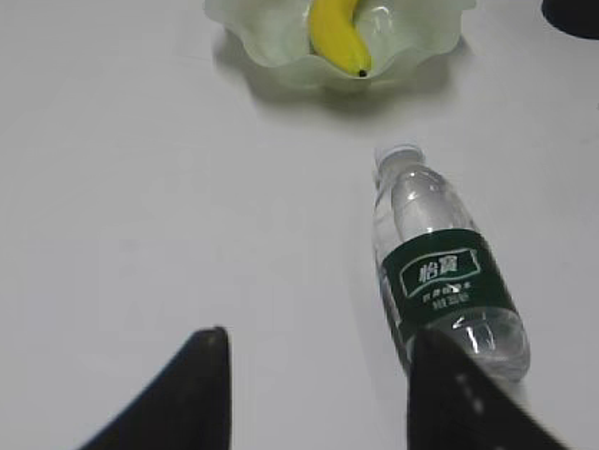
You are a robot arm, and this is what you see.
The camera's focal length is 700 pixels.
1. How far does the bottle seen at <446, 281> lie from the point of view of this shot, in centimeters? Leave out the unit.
37.9
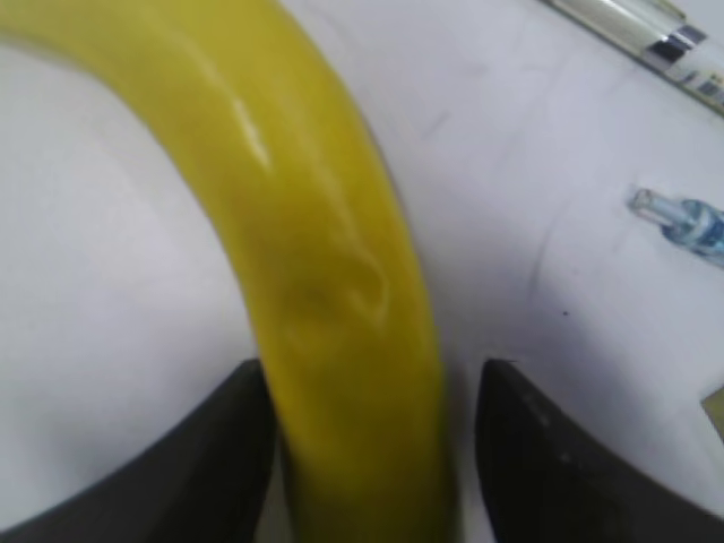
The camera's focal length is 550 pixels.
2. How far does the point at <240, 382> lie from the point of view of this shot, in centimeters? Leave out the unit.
10.4
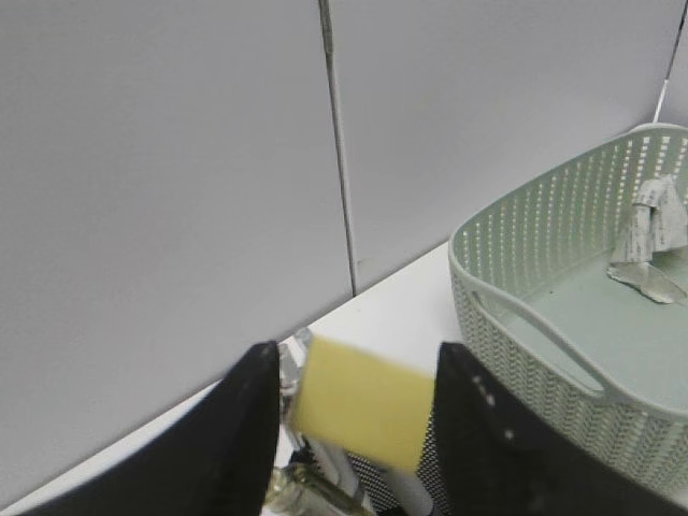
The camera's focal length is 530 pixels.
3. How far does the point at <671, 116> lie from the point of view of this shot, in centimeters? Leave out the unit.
54.0
